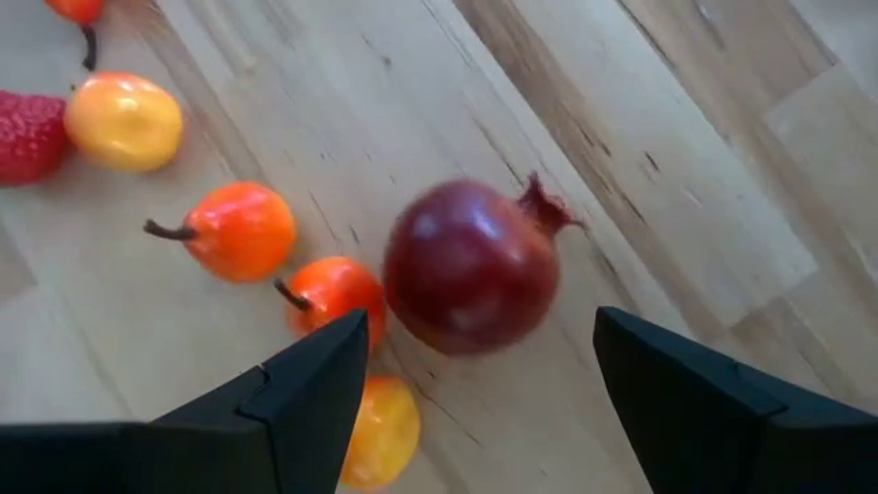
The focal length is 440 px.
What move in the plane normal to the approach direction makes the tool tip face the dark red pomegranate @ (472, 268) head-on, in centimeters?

0.5 cm left; 1.3 cm up

